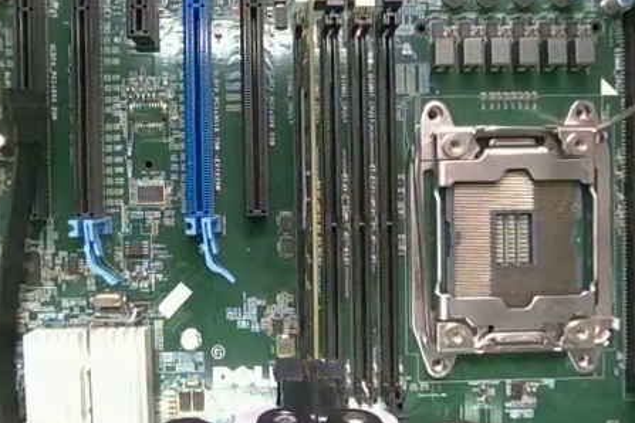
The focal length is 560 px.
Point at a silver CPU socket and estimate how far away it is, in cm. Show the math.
Position in the image: (507, 200)
Edge pixels: (507, 127), (514, 351)
Size in pixels = sqrt((514 - 507)^2 + (351 - 127)^2) = 224 px
True size ≈ 8.4 cm
Depth = focal length * true size / size in pixels = 560 * 8.4 / 224 = 21.0 cm
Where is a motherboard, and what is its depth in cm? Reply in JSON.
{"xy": [331, 78], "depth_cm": 20.9}
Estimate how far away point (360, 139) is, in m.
0.21
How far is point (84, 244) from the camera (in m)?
0.20
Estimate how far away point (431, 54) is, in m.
0.21
